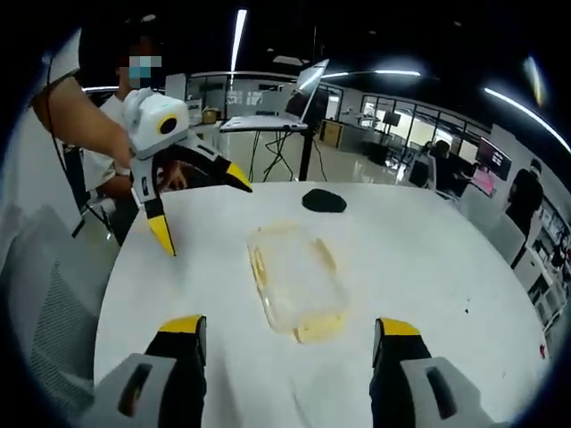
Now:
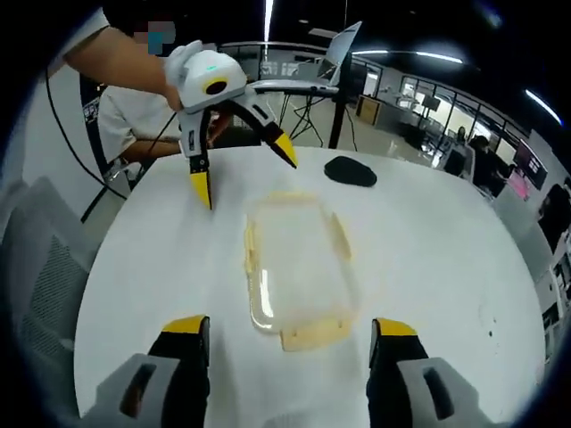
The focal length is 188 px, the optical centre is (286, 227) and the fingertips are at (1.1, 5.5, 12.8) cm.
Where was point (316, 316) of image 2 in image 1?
[316, 314]
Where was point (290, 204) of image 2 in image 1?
[280, 234]
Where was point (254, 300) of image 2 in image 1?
[268, 308]
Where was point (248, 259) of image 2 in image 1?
[258, 277]
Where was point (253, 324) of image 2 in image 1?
[270, 326]
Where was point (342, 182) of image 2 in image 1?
[319, 211]
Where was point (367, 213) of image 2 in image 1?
[344, 234]
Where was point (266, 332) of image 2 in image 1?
[281, 330]
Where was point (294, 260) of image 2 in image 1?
[293, 275]
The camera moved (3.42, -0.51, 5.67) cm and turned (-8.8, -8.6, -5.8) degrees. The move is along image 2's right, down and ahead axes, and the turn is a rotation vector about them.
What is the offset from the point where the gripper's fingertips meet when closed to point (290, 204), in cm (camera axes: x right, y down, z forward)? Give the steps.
In image 1: (280, 234)
Lens distortion: small
Corrected for the turn = (280, 234) rotated by (8.8, 8.6, 5.8) degrees = (309, 206)
Disparity in x = 309 − 290 = 19 px
Pixels from centre = 309 − 286 = 23 px
Depth = (focal length × move right − pixels from centre × move ahead) / disparity = (188 × 3.42 − 23 × 5.67) / 19 = (642.96 − 130.41) / 19 = 512.55 / 19 = 27.0 cm
Right of the camera = (x − centre x) × depth / focal length = (290 − 286) × 27.0 / 188 = 0.6 cm
Down from the camera = (y − centre y) × depth / focal length = (204 − 227) × 27.0 / 188 = -3.3 cm
From the fingertips = (right, down, depth) − fingertips = (0.6, -3.3, 27.0) − (1.1, 5.5, 12.8) = (-0.5, -8.8, 14.2) cm
If I closed now, would that point be between the fingertips? no
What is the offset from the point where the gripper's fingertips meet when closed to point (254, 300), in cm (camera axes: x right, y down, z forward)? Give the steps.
In image 1: (268, 308)
Lens distortion: small
Corrected for the turn = (268, 308) rotated by (8.8, 8.6, 5.8) degrees = (290, 275)
Disparity in x = 290 − 254 = 36 px
Pixels from centre = 290 − 286 = 4 px
Depth = (focal length × move right − pixels from centre × move ahead) / disparity = (188 × 3.42 − 4 × 5.67) / 36 = (642.96 − 22.68) / 36 = 620.28 / 36 = 17.2 cm
Right of the camera ≈ -3.1 cm
Down from the camera ≈ 7.2 cm
From the fingertips = (right, down, depth) − fingertips = (-3.1, 7.2, 17.2) − (1.1, 5.5, 12.8) = (-4.2, 1.7, 4.4) cm
If I closed now, would that point be between the fingertips? no
